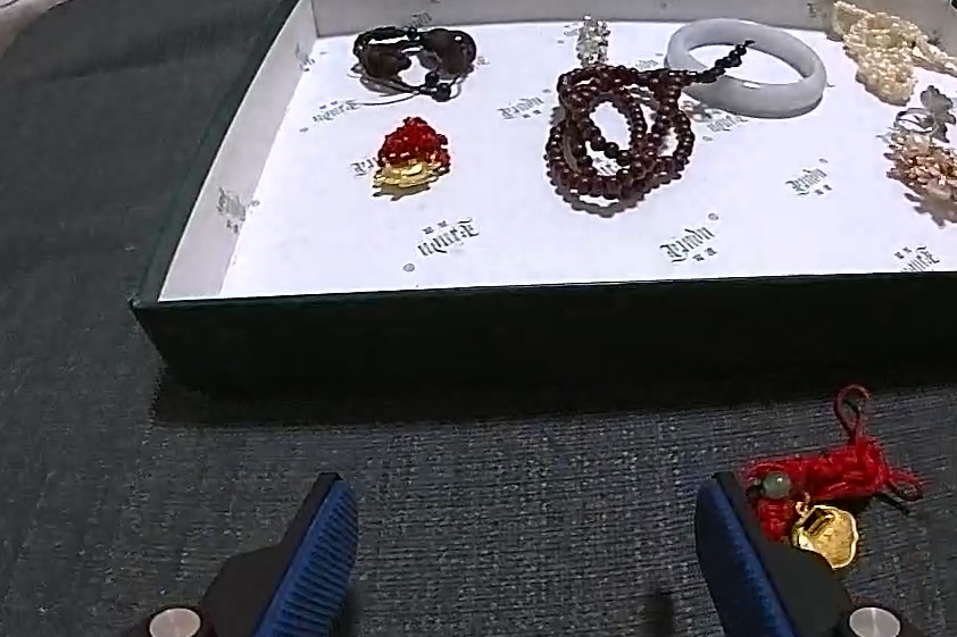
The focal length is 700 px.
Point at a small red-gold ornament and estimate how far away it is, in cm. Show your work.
Position in the image: (416, 152)
Edges: (379, 192), (438, 133)
Size in pixels = √((438 − 379)² + (192 − 133)²) = 83 px
Actual size ≈ 2.8 cm
Distance = focal length × actual size / size in pixels = 700 × 2.8 / 83 = 23.6 cm
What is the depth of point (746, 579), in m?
0.090
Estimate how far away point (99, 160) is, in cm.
24.7
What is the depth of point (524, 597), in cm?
13.8
